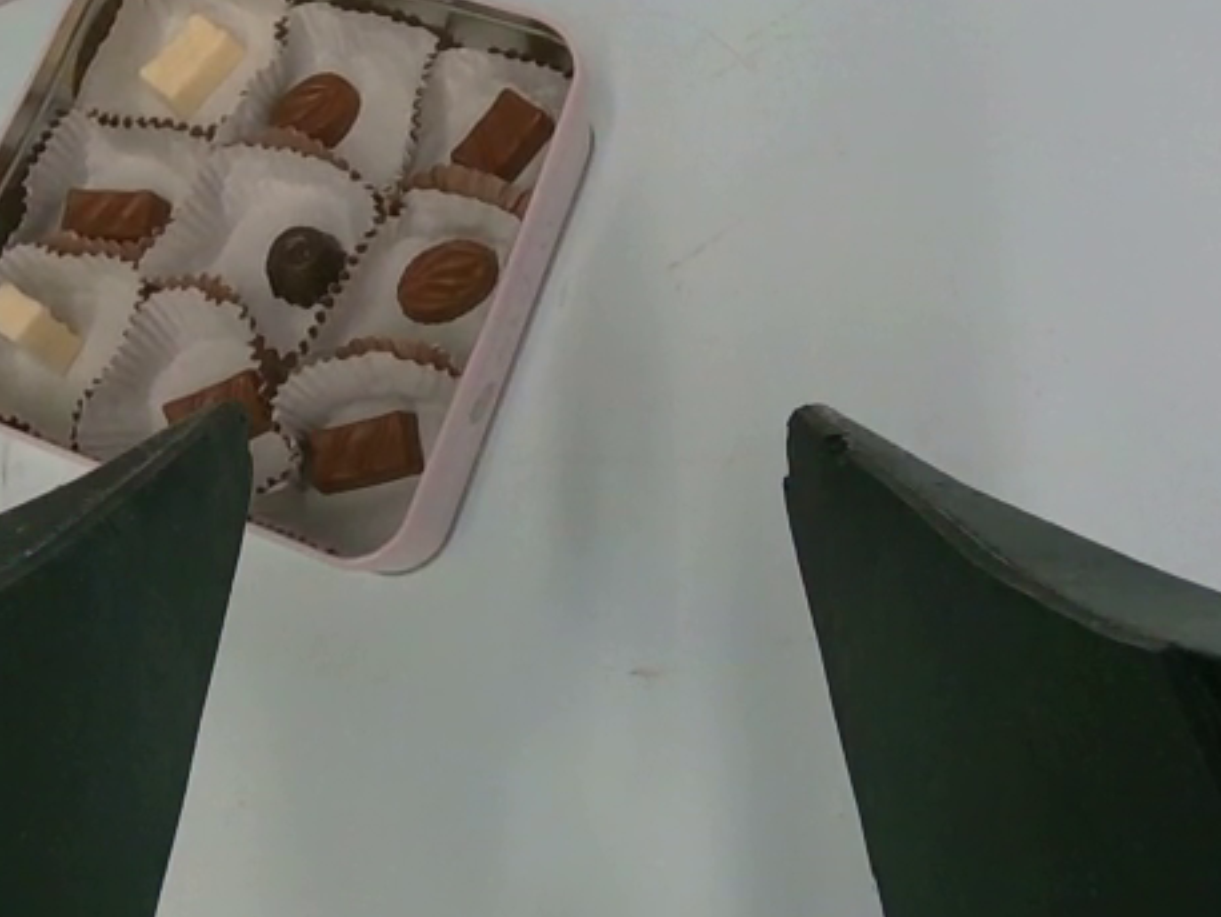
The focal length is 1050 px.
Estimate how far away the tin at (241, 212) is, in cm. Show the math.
True size ~ 18.9 cm
Edges: (13, 119), (526, 329)
Size in pixels = sqrt((526 - 13)**2 + (329 - 119)**2) = 554 px
Distance = focal length * true size / size in pixels = 1050 * 18.9 / 554 = 35.8 cm
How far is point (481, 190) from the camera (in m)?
0.35
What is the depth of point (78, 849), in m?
0.09
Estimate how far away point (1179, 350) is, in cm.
33.6
